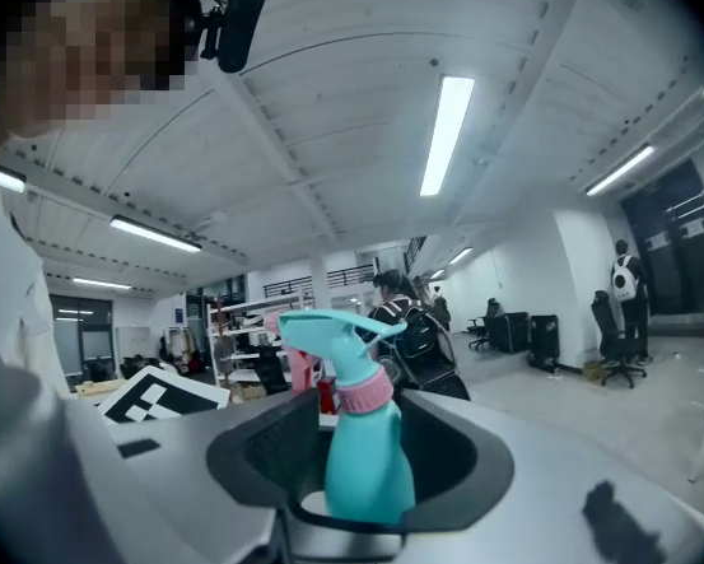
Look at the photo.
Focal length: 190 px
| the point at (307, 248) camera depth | 3.7 m. |
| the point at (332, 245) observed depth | 3.7 m. |
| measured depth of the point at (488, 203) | 2.8 m. |
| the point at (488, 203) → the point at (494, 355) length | 2.8 m. |
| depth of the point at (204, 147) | 1.3 m. |
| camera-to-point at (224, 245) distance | 3.2 m. |
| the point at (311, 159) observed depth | 1.8 m. |
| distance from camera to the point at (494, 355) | 3.0 m. |
